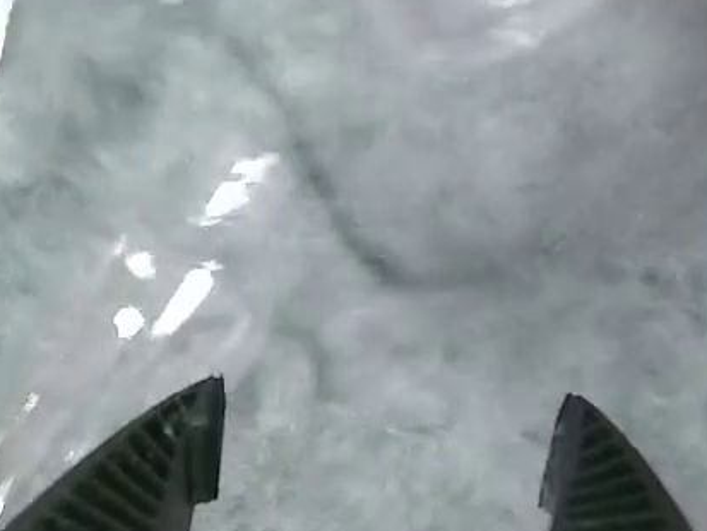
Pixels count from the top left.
sensor-to-point at column 48, row 415 distance	18.1 cm
the point at column 427, row 439 depth (from camera)	19.0 cm
the point at column 629, row 357 observed depth	18.6 cm
lens-to-point at column 302, row 322 distance	17.7 cm
